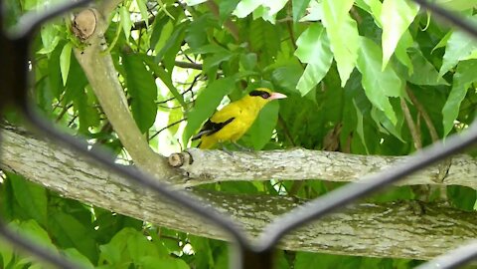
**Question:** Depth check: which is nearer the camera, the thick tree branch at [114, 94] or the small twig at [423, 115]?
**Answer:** thick tree branch

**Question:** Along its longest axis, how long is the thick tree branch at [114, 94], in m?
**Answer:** 0.38

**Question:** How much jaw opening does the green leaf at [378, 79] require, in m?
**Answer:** 0.07

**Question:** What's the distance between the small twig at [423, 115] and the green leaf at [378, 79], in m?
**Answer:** 0.80

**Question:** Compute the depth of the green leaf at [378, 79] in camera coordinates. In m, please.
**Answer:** 2.52

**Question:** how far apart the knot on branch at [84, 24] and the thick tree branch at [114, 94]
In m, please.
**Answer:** 0.34

